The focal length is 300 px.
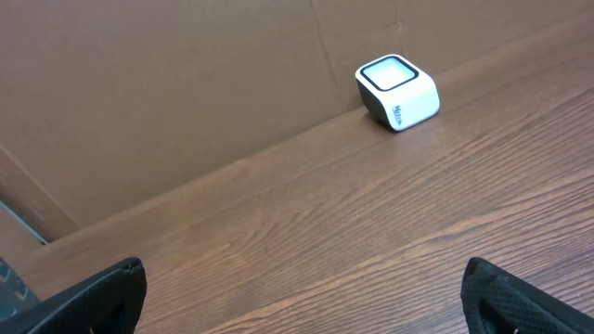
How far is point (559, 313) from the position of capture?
2.40 inches

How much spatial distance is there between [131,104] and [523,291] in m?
0.650

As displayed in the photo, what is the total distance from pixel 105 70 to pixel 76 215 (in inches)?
13.78

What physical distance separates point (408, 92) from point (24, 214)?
32.86 inches

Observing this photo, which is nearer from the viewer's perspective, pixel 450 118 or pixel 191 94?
pixel 450 118

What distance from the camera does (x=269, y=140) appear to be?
25.39 inches

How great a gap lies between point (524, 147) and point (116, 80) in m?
0.651

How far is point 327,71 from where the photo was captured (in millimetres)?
595

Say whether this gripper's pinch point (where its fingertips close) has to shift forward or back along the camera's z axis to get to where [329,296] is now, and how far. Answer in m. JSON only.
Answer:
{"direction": "forward", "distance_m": 0.187}

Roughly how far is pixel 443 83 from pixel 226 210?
0.460 meters

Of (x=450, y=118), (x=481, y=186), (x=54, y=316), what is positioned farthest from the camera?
(x=450, y=118)

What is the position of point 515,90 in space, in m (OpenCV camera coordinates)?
(0.334, -0.120, 0.458)

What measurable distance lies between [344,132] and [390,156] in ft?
0.446

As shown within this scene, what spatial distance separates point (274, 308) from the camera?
0.294 meters

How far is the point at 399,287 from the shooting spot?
0.864 ft

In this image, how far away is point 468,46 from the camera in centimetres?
61.0

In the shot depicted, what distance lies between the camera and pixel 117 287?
0.269 ft

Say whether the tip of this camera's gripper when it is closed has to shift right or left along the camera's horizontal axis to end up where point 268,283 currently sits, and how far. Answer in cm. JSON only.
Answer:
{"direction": "left", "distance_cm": 3.1}

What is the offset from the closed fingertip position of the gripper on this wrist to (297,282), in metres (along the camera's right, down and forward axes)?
(0.000, 0.084, 0.214)

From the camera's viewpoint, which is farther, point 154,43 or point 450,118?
point 154,43

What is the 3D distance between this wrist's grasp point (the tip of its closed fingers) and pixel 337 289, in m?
0.210

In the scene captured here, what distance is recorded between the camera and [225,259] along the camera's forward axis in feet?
1.257

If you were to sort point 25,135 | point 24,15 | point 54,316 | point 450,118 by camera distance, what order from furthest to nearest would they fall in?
point 25,135, point 24,15, point 450,118, point 54,316

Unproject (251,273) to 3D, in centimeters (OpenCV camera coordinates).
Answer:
(-5.3, 12.0, 34.5)

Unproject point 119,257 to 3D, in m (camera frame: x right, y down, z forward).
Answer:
(-0.290, 0.145, 0.485)

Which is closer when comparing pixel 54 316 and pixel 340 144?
pixel 54 316

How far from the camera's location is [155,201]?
61.5 centimetres
